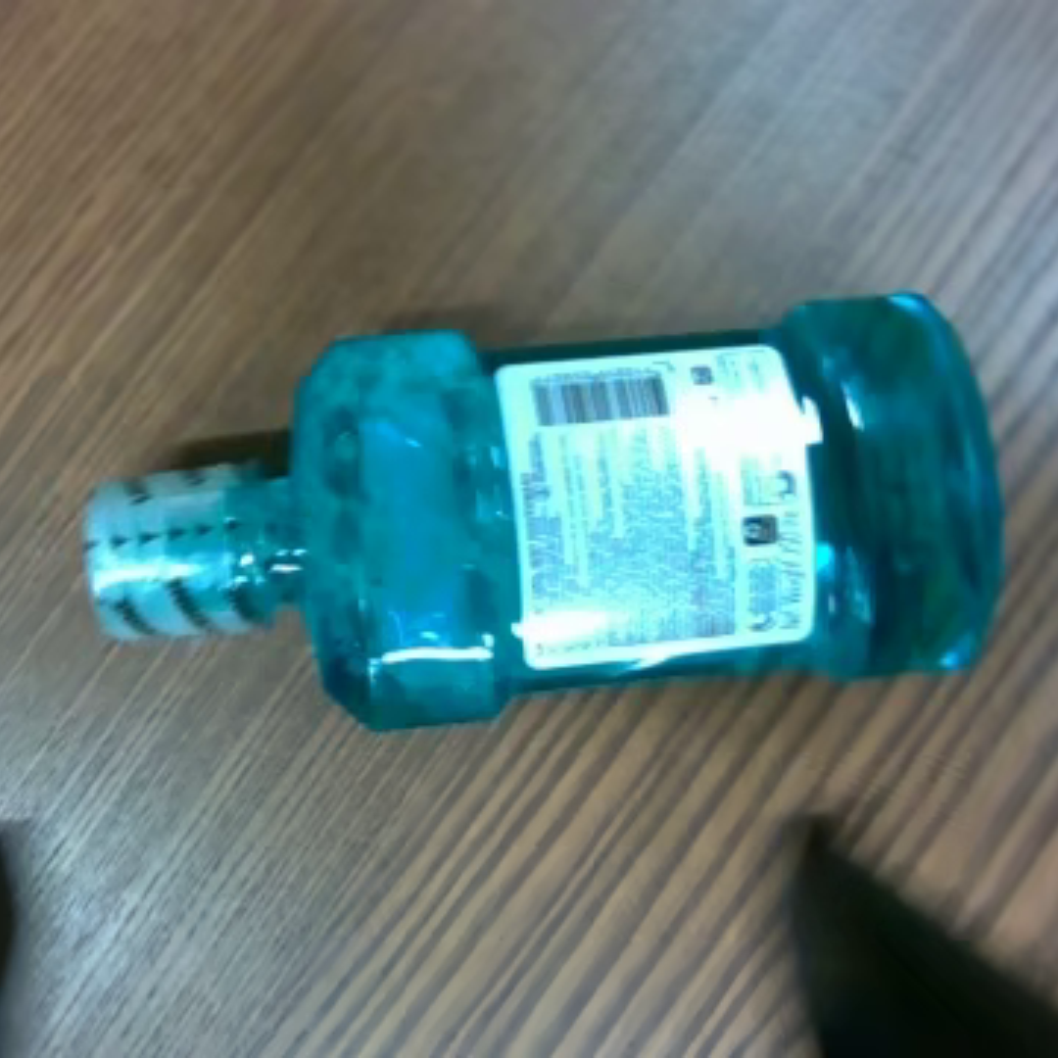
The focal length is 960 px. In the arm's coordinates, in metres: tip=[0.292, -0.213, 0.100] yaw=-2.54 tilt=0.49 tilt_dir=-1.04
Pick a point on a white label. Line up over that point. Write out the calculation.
White label: pixel (662, 439)
Going straight down, the gripper lands at: (384, 729)
Offset right in the picture: about 0.049 m
Offset up in the picture: about 0.052 m
Picture right, in the arm's axes = (cos(yaw), sin(yaw)) = (cos(-2.54), sin(-2.54)) = (-0.824, -0.566)
Picture up, in the arm's axes = (-sin(yaw), cos(yaw)) = (0.566, -0.824)
Move = offset right * picture right + offset up * picture up = 0.049 * (-0.824, -0.566) + 0.052 * (0.566, -0.824) = (-0.011, -0.071) m
Goal = tip + move = (0.292, -0.213) + (-0.011, -0.071) = (0.281, -0.284) m
Distance to move = sqrt((-0.011)^2 + (-0.071)^2) = 0.072 m
Lined up before the move (within 0.02 m)? 0.072 >= 0.02, so no
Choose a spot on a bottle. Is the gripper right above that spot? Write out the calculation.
Bottle: pixel (603, 512)
Going straight down, the gripper lands at: (384, 729)
Offset right in the picture: about 0.039 m
Offset up in the picture: about 0.039 m
Picture right, in the arm's axes = (cos(yaw), sin(yaw)) = (cos(-2.54), sin(-2.54)) = (-0.824, -0.566)
Picture up, in the arm's axes = (-sin(yaw), cos(yaw)) = (0.566, -0.824)
Move = offset right * picture right + offset up * picture up = 0.039 * (-0.824, -0.566) + 0.039 * (0.566, -0.824) = (-0.010, -0.054) m
Goal = tip + move = (0.292, -0.213) + (-0.010, -0.054) = (0.282, -0.267) m
Distance to move = sqrt((-0.010)^2 + (-0.054)^2) = 0.055 m
Lined up (within 0.02 m)? 0.055 >= 0.02, so no
